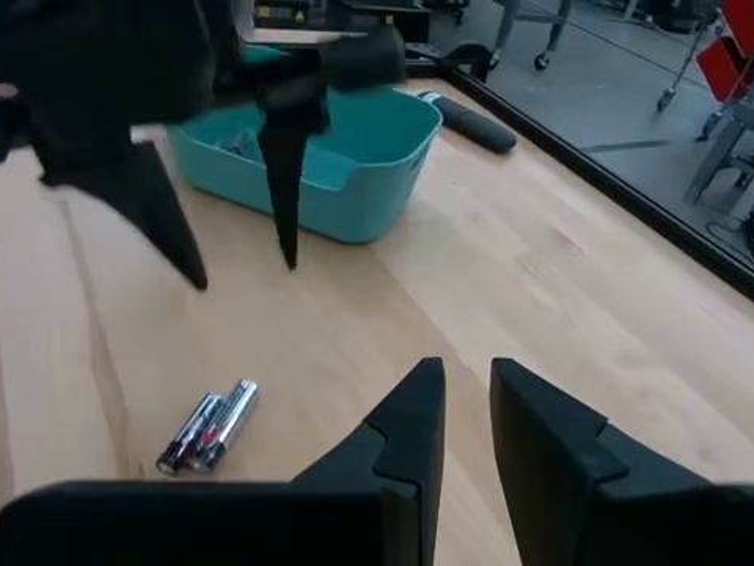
> how much do we translate the arm in the plane normal to the approach direction to target the battery at (217, 437)
A rough figure will do.
Left by 11 centimetres, then down by 10 centimetres.
> Do the fingers need to come up or go down in the wrist cam's view to aim at the teal bin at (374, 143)?
Up.
> to reach the teal bin do the jaws go right? (yes/no)
No.
> Tell me how much farther the gripper must advance to line up with the teal bin. A rough figure will do.
39 centimetres.
